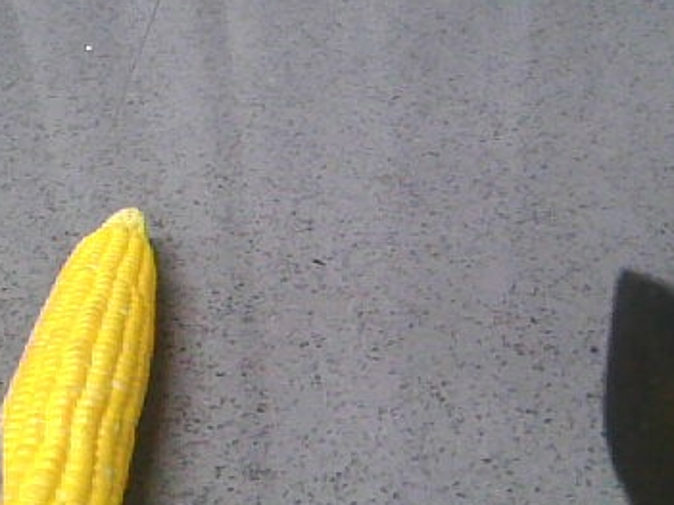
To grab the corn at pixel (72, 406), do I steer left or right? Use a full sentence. With the gripper as reference, the corn at pixel (72, 406) sits to the left.
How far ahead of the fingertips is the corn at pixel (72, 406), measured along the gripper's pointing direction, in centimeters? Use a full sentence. Ignoring sideways offset, the corn at pixel (72, 406) is ahead of the fingertips along the tool axis by 16.4 centimeters.
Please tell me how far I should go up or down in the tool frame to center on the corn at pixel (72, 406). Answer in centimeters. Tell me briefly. Move 12.7 centimeters down.
